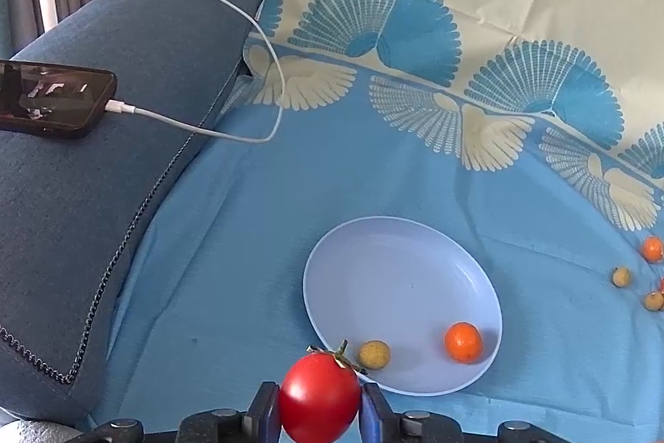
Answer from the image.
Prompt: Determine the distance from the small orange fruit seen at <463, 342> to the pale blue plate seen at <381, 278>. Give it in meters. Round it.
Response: 0.10 meters.

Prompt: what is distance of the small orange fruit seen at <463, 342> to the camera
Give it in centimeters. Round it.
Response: 38 centimeters.

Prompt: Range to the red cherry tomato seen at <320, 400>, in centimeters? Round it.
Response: 13 centimeters.

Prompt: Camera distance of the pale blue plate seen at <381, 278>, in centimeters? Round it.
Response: 44 centimeters.

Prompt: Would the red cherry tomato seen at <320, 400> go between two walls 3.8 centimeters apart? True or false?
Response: True.

